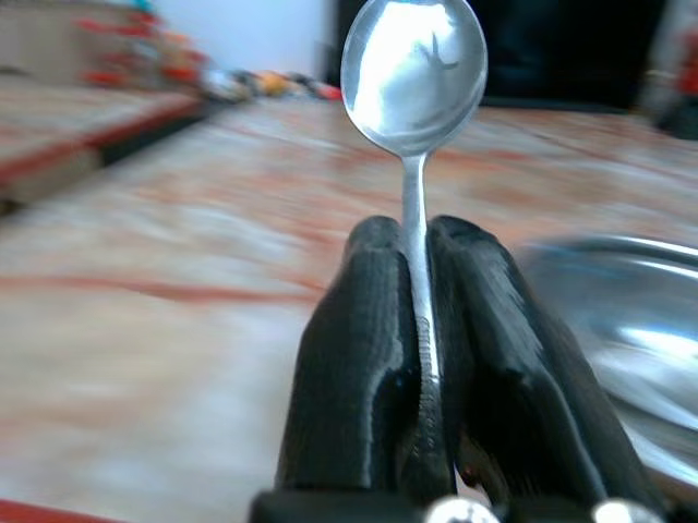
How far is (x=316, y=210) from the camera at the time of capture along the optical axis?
0.404 m

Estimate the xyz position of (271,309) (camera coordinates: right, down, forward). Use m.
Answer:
(-0.044, 0.031, 0.257)

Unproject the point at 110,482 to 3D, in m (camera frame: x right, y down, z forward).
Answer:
(-0.083, 0.079, 0.153)

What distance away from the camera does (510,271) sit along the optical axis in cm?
6.8

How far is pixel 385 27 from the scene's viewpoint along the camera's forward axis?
12.3 cm

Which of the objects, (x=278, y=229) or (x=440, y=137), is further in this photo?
(x=278, y=229)

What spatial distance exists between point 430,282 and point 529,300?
0.056 feet

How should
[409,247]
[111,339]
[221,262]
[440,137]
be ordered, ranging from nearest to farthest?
1. [409,247]
2. [440,137]
3. [111,339]
4. [221,262]

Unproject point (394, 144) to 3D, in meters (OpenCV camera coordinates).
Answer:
(0.013, -0.031, 0.119)

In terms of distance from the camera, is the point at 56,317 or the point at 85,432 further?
the point at 56,317

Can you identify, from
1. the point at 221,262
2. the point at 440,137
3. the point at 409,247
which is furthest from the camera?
the point at 221,262

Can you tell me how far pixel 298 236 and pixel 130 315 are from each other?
5.67 inches

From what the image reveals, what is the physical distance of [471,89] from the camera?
0.117m

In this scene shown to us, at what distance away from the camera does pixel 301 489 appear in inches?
2.40

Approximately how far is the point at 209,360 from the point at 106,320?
0.241ft

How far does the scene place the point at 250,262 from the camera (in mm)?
312

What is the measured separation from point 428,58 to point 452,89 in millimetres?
12

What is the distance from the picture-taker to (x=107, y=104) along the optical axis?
100.5 cm

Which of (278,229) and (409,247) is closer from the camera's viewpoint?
(409,247)

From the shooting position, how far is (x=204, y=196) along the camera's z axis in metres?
0.433

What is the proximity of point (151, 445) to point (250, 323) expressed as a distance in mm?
88

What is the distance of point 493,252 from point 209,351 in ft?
0.599

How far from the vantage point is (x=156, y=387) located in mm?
196
